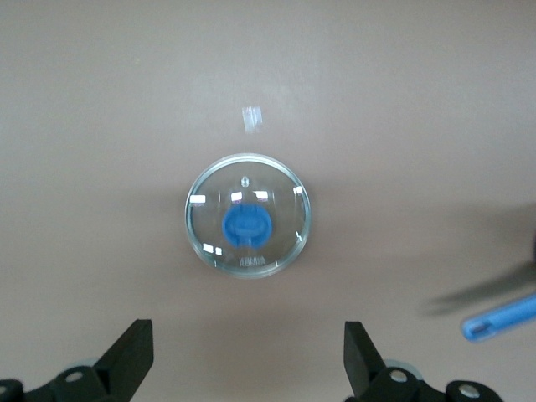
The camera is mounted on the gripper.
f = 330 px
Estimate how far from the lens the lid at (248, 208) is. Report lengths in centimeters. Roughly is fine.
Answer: It's about 40 cm away.
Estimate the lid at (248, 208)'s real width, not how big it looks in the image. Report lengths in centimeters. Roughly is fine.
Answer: About 17 cm, judging by the image.
